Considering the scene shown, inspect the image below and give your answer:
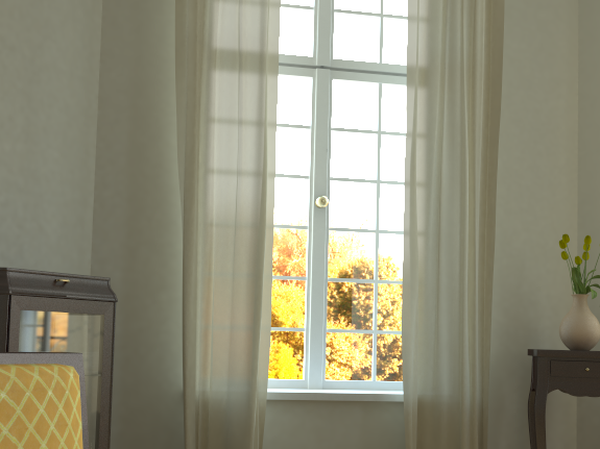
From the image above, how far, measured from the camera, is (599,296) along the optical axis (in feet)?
16.9

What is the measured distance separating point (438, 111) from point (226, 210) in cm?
128

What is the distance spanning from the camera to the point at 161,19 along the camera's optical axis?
4.90 m

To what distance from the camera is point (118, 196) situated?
475 centimetres

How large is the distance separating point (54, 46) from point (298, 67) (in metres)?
1.46

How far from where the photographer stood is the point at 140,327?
15.4 feet

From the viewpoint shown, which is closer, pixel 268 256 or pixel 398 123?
pixel 268 256

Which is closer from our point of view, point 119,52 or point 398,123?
point 119,52

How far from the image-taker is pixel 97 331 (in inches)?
155

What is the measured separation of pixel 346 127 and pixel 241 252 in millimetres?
1180

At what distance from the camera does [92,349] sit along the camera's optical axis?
3.91 metres

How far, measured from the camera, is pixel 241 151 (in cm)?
469

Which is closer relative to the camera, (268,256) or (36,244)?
(36,244)

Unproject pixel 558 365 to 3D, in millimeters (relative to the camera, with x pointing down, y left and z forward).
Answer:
(719, -1320, 4707)

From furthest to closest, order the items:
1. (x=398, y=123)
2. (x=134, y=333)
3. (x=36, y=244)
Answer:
1. (x=398, y=123)
2. (x=134, y=333)
3. (x=36, y=244)

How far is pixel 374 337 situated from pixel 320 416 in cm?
65

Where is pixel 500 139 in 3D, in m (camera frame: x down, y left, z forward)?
(-0.48, -1.12, 5.23)

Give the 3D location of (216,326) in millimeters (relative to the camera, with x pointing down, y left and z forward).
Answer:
(514, 420, 4625)

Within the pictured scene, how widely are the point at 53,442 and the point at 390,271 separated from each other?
3555 mm

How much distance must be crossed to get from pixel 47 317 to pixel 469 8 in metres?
2.84

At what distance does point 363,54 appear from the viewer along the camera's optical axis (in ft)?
17.9

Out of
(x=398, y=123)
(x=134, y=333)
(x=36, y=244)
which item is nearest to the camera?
(x=36, y=244)

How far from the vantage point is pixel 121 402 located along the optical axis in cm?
463
